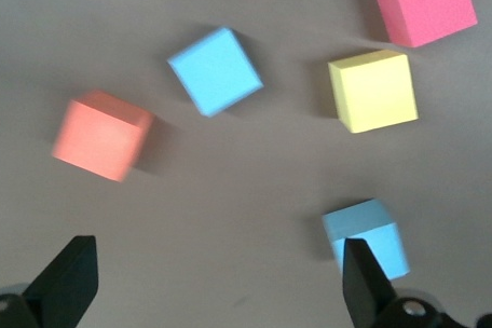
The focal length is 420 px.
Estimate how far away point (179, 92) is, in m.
0.45
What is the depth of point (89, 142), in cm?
39.6
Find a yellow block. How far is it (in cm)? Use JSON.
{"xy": [370, 82], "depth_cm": 38.1}
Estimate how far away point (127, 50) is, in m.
0.44
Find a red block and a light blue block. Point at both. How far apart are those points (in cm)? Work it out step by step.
Red block: at (105, 130), depth ≈ 39.3 cm
Light blue block: at (217, 76), depth ≈ 38.1 cm
Gap in the image plane ≈ 11.8 cm
Depth gap = 39.3 - 38.1 = 1.2 cm
Straight-line distance = sqrt(gap in the image plane^2 + depth gap^2) = sqrt(11.8^2 + 1.2^2) = 11.9 cm
